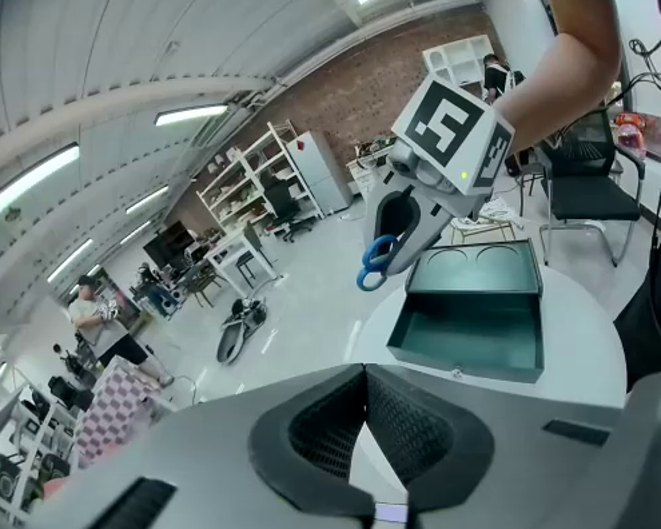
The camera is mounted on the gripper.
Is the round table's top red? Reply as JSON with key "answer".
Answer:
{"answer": "no"}
is the camera less than 900 cm away from the surface at x=278, y=187
Answer:
Yes
Based on this photo, what's the distance between the open container seen at x=469, y=330 and the scissors seen at x=375, y=261?
Answer:
42 cm
Which is at less depth: the scissors seen at x=375, y=261 or the open container seen at x=469, y=330?
Answer:
The scissors
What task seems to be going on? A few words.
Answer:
Putting scissors in a green box
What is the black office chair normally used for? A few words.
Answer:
Sitting on
